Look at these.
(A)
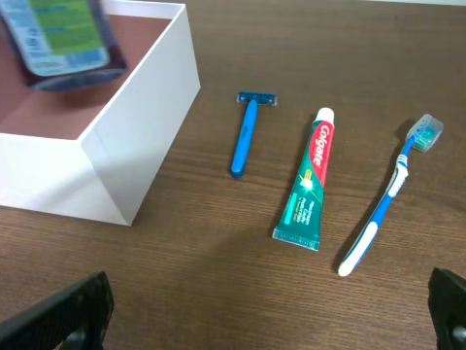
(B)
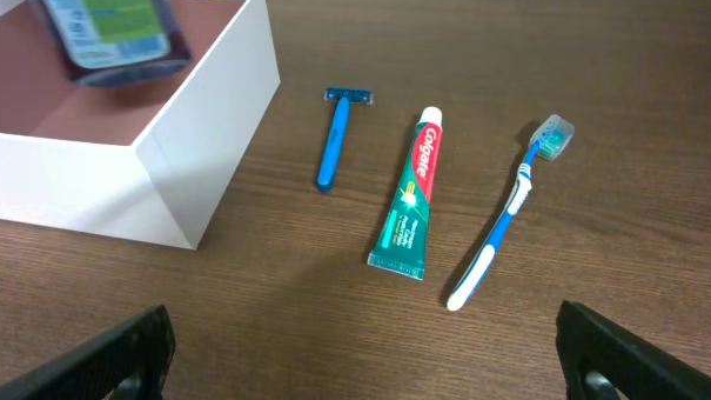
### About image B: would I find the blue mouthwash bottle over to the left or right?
left

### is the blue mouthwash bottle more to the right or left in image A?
left

